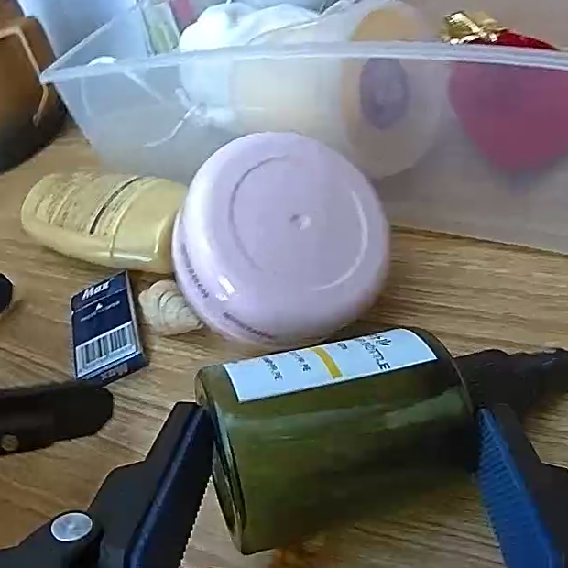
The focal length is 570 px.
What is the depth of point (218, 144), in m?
0.21
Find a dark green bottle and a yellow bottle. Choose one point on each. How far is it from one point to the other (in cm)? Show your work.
Dark green bottle: pixel (334, 431), depth ≈ 10.4 cm
Yellow bottle: pixel (115, 221), depth ≈ 20.9 cm
Offset in the image plane ≈ 10.0 cm
Depth offset = 20.9 - 10.4 = 10.5 cm
Straight-line distance = √(offset in the image plane² + depth offset²) = √(10.0² + 10.5²) = 14.5 cm
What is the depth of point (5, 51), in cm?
28.2
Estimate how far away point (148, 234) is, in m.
0.20
